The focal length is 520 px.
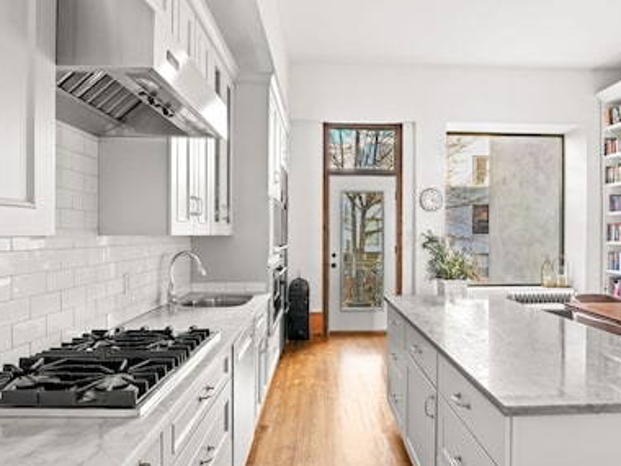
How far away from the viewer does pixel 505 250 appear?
6596mm

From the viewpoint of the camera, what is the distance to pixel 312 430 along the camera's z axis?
3.27 meters

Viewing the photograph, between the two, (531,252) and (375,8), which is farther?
(531,252)

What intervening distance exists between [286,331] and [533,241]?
3403 millimetres

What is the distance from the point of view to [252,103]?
4148 millimetres

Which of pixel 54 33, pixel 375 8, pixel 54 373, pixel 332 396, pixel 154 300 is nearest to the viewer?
pixel 54 33

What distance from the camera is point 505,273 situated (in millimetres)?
6593

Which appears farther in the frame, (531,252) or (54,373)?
(531,252)

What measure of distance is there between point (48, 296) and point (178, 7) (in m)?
1.37

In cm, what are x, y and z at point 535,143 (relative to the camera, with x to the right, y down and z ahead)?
(295, -118, 669)

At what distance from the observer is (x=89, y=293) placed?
213cm

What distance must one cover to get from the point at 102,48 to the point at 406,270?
5.29 metres

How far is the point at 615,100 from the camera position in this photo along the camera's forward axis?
20.0 ft

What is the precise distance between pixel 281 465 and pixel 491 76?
5217mm

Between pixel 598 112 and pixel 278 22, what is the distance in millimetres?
4128

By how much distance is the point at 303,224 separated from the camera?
20.3ft

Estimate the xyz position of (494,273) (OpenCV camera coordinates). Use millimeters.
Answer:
(2371, 523, 6591)

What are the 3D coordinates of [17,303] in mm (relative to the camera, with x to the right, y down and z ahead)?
(-899, 215, 1638)

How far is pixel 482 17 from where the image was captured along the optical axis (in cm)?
478

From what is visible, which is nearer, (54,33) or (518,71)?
(54,33)

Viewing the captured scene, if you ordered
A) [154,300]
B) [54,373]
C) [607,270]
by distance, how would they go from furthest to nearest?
[607,270] > [154,300] > [54,373]

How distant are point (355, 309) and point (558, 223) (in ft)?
9.53

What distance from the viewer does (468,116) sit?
6209 millimetres
